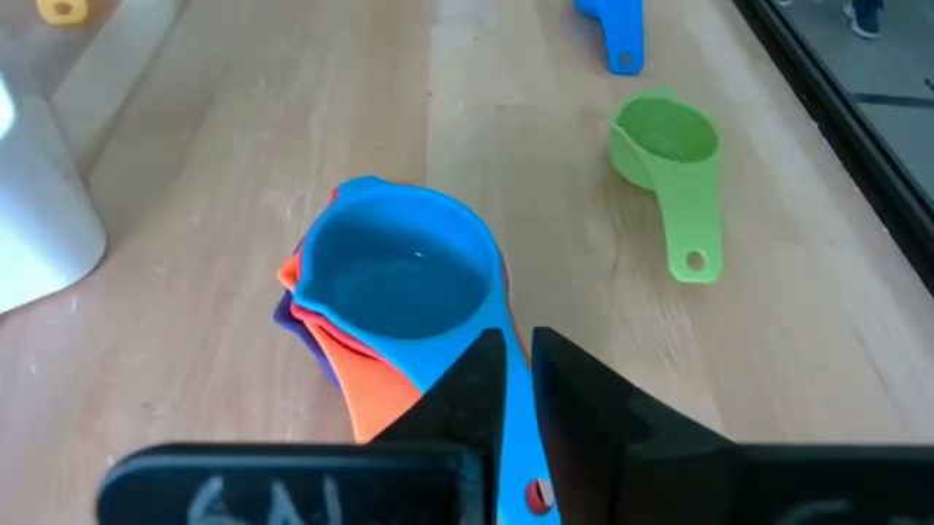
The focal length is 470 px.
In gripper coordinates, how is the blue handle located at (616, 34) offset from the fingertips (mm)? Roughly is fine. Format: JSON Positive means right and down and forward.
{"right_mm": 105, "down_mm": -96, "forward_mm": 319}

